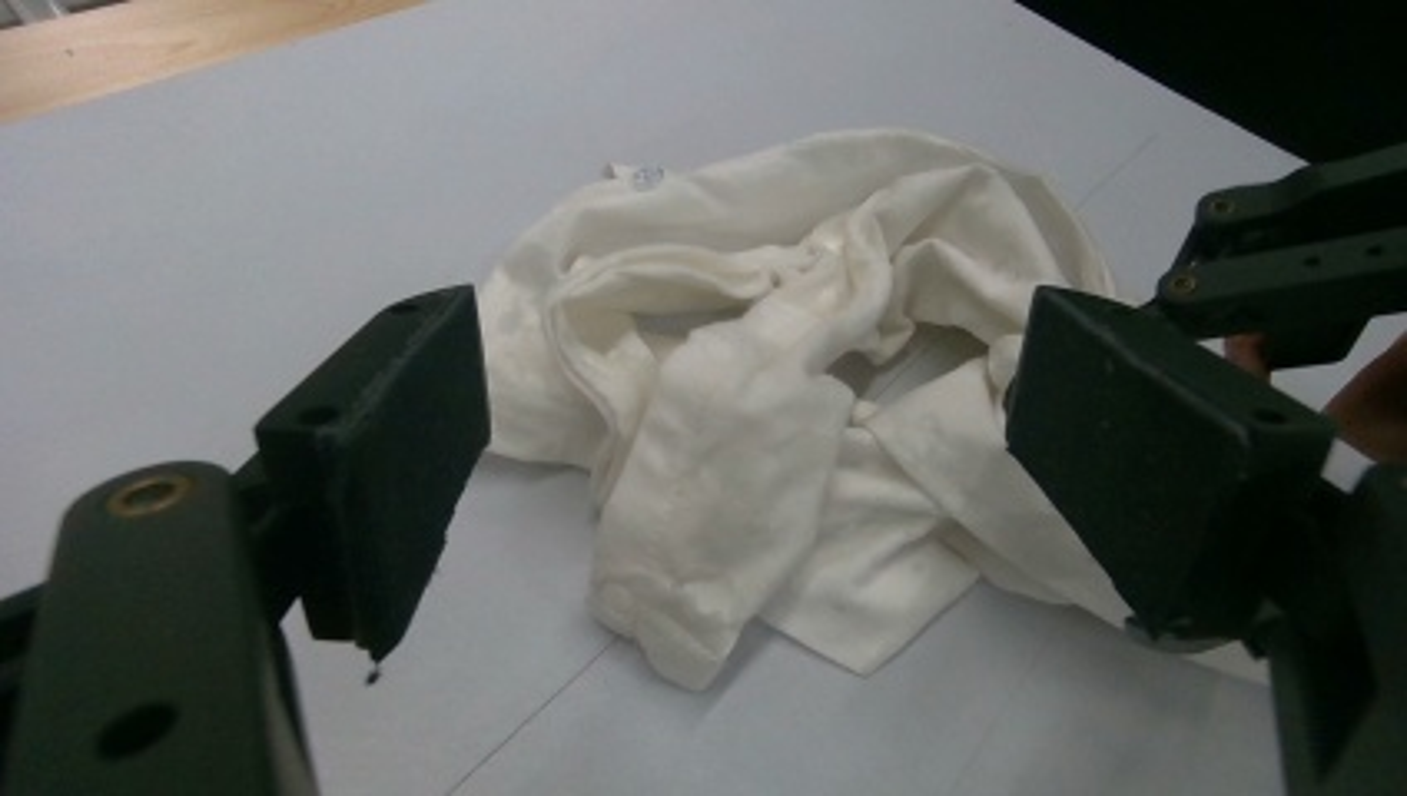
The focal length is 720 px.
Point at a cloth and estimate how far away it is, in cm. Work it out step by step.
Pixel: (695, 303)
Endpoints: (779, 146), (830, 657)
Apparent size = sqrt((830 - 779)**2 + (657 - 146)**2) = 514 px
Real size ~ 17.1 cm
Distance from the camera = focal length * real size / apparent size = 720 * 17.1 / 514 = 24.0 cm
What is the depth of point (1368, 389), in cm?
18.2
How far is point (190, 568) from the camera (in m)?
0.060
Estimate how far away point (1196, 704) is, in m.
0.215
